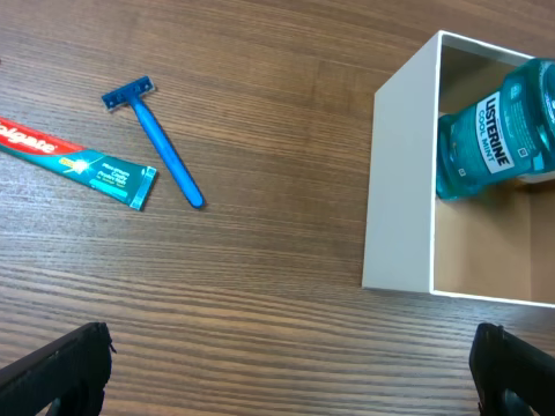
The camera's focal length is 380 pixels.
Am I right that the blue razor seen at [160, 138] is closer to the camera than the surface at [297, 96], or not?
yes
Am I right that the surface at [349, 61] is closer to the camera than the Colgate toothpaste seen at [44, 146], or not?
no
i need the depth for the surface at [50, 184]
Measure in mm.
287 millimeters
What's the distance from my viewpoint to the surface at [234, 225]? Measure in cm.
30.9 centimeters
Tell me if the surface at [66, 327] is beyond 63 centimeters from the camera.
no
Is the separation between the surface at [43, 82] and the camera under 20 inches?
yes
